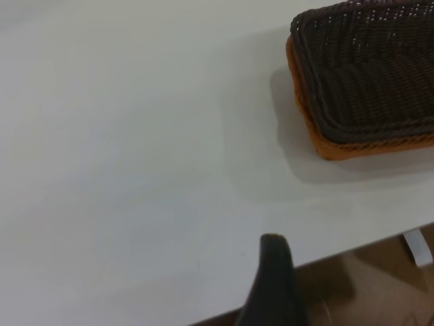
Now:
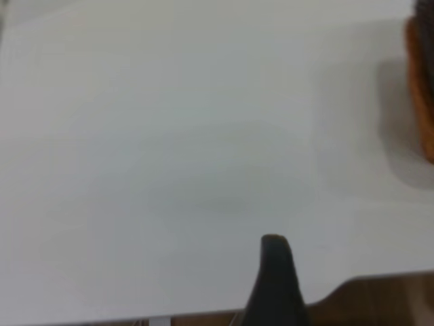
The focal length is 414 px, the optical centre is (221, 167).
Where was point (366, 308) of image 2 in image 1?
[304, 272]
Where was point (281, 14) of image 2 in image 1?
[175, 38]
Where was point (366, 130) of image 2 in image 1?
[267, 140]
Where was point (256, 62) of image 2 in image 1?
[159, 90]
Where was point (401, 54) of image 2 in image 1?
[287, 63]
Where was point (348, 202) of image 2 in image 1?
[260, 210]
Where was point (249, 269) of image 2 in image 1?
[184, 289]
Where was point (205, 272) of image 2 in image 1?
[144, 301]
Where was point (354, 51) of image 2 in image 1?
[246, 66]
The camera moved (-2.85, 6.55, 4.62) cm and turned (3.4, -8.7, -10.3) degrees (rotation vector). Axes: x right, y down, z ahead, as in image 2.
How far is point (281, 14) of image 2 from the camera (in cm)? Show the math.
Match in image 1: (175, 38)
Lens distortion: small
Corrected for the turn = (175, 38) rotated by (-3.4, 8.7, 10.3) degrees = (259, 64)
Parallax in y = 64 − 14 = 50 px
Pixels from centre = 64 − 167 = -103 px
Depth = (focal length × move down − pixels from centre × move ahead) / parallax = (414 × 6.55 − (-103) × 4.62) / 50 = (2711.7 − (-475.86)) / 50 = 3187.56 / 50 = 63.8 cm
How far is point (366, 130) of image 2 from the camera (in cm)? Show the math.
Match in image 1: (267, 140)
Lens distortion: small
Corrected for the turn = (267, 140) rotated by (-3.4, 8.7, 10.3) degrees = (334, 179)
Parallax in y = 179 − 130 = 49 px
Pixels from centre = 179 − 167 = 12 px
Depth = (focal length × move down − pixels from centre × move ahead) / parallax = (414 × 6.55 − 12 × 4.62) / 49 = (2711.7 − 55.44) / 49 = 2656.26 / 49 = 54.2 cm
